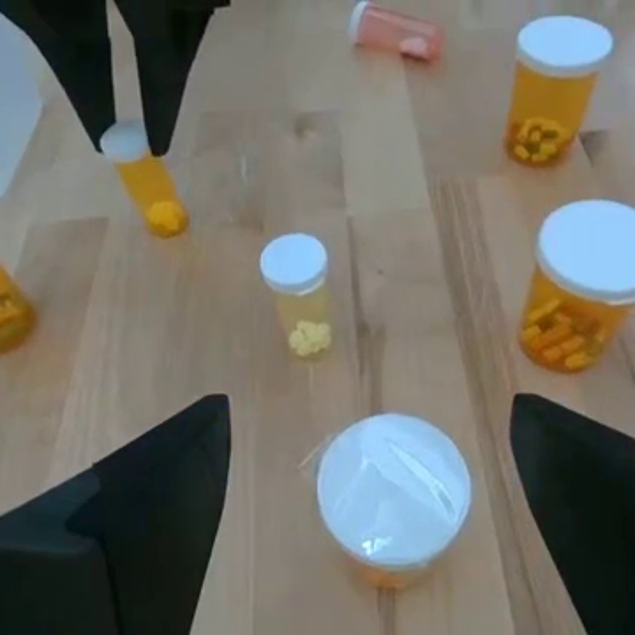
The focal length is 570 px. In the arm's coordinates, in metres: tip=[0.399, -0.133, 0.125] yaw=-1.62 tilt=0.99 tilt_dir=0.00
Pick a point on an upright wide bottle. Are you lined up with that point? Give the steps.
Upright wide bottle: pixel (392, 494)
Spot straight below the gripper: (373, 525)
Gap right in the image ≈ 0.006 m
Gap up in the image ≈ 0.008 m
Image right, in the arm's axes = (cos(yaw), sin(yaw)) = (cos(-1.62), sin(-1.62)) = (-0.049, -0.999)
Image up, in the arm's axes = (-sin(yaw), cos(yaw)) = (0.999, -0.049)
Move = gap right × image right + gap up × image up = 0.006 × (-0.049, -0.999) + 0.008 × (0.999, -0.049) = (0.008, -0.006) m
Target = tip + move = (0.399, -0.133) + (0.008, -0.006) = (0.407, -0.139) m
Length of the move = √(0.008² + (-0.006)²) = 0.010 m
Lined up (within 0.02 m)? 0.010 < 0.02, so yes
